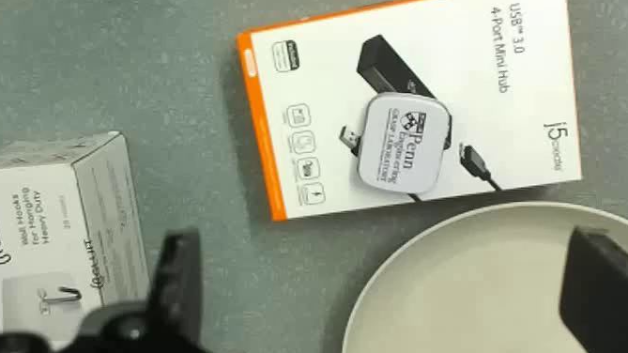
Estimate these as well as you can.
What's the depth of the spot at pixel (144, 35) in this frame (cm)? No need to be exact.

Approximately 48 centimetres.

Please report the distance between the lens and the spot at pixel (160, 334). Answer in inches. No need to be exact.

The depth is 4 inches.

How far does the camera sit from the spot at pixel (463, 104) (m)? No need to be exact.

Depth: 0.43 metres.

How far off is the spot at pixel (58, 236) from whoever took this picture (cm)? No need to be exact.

About 42 centimetres.

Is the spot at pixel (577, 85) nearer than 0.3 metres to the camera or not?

no

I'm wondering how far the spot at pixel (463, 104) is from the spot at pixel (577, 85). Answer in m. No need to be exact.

The distance is about 0.09 metres.

